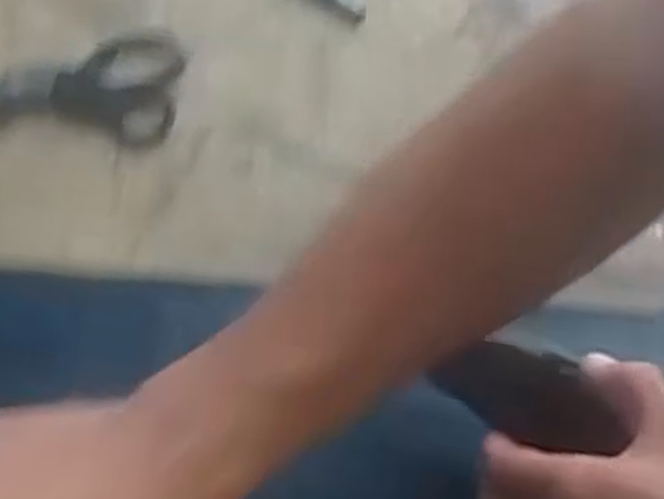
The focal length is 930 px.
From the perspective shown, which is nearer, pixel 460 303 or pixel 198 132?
pixel 460 303

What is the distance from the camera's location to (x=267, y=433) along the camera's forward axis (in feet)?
1.059

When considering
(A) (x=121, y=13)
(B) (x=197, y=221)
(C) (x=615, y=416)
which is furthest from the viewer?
(A) (x=121, y=13)

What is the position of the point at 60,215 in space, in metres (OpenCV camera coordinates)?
(-0.155, -0.019, 0.524)

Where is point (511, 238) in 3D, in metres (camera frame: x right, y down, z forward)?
(0.059, -0.004, 0.312)

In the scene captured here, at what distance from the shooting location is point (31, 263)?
51.6 cm

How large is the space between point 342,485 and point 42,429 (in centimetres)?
20.8

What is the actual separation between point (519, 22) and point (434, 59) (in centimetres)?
5.9

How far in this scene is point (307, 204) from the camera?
54.6 cm

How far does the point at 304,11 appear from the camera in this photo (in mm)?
592

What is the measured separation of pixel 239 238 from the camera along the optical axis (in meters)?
0.534

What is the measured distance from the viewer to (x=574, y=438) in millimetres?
417

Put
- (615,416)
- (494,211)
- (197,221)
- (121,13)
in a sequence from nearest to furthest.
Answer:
(494,211) → (615,416) → (197,221) → (121,13)

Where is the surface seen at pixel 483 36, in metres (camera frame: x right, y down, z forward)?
(0.096, -0.136, 0.595)

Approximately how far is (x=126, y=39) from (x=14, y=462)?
0.331 meters

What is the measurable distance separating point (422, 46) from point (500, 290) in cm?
30.9

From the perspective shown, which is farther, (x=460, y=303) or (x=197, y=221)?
(x=197, y=221)

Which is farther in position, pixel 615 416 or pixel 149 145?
pixel 149 145

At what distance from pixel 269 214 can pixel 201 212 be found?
0.128 feet

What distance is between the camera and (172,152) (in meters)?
0.540

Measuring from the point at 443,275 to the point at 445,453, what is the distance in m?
0.220

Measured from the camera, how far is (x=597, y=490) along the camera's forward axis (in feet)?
1.242

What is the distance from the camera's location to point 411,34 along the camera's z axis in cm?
59.1
